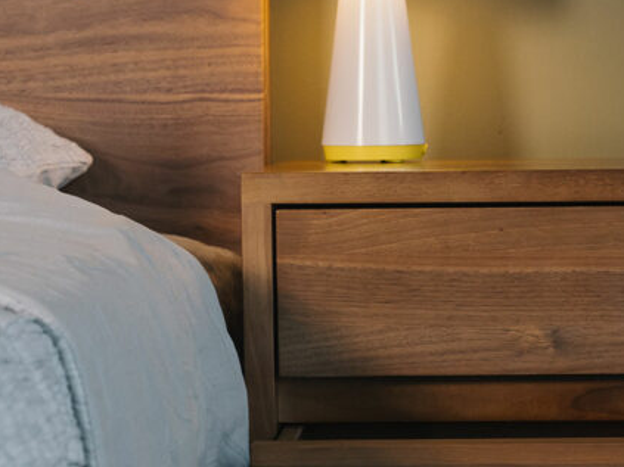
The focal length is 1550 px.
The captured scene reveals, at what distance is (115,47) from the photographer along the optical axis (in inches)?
71.3

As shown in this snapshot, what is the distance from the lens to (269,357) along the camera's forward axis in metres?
1.42

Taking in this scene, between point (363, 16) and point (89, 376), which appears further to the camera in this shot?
point (363, 16)

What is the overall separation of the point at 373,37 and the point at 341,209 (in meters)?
0.32

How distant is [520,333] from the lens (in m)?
1.40

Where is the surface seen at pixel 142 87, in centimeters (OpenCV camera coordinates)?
(-19, -16, 181)

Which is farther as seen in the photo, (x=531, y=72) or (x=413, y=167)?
(x=531, y=72)

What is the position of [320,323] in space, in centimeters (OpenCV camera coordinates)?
(1, 8, 142)

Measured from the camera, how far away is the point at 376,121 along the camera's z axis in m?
1.66

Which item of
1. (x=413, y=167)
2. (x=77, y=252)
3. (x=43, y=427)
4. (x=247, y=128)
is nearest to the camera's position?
(x=43, y=427)

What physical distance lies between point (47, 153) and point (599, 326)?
24.2 inches

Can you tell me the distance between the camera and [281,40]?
1879 mm

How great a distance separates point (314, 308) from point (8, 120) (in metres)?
0.44

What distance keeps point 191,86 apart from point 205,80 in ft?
0.06

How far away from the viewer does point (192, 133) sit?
1802 millimetres

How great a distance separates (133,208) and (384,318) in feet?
1.64

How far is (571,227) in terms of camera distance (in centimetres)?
139

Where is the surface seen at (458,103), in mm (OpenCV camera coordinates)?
(174, -155, 1852)

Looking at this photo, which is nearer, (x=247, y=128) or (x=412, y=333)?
(x=412, y=333)

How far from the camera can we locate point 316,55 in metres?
1.88

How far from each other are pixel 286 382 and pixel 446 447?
0.65 ft

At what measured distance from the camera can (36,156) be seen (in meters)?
1.64

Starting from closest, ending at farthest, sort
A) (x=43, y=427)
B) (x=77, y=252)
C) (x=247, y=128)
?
(x=43, y=427), (x=77, y=252), (x=247, y=128)
